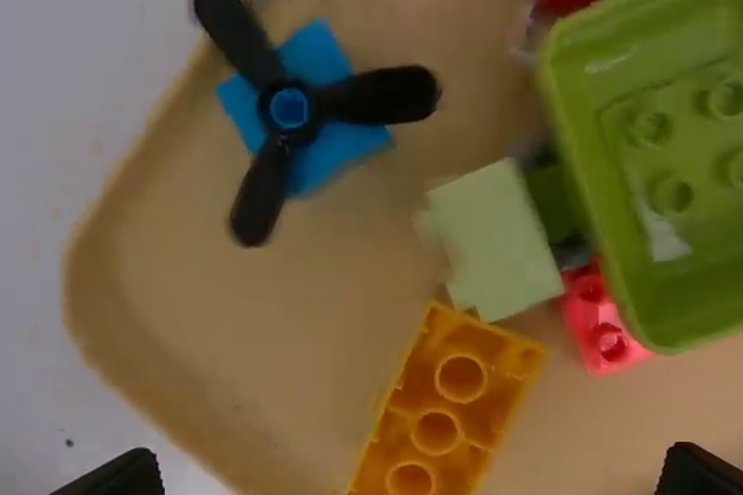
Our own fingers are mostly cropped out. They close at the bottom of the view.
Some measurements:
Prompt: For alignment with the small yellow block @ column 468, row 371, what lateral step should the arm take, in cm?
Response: Right by 1.5 centimeters

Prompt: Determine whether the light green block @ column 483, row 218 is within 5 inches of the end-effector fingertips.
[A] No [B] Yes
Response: B

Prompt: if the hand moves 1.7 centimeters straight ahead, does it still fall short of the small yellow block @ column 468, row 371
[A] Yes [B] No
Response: A

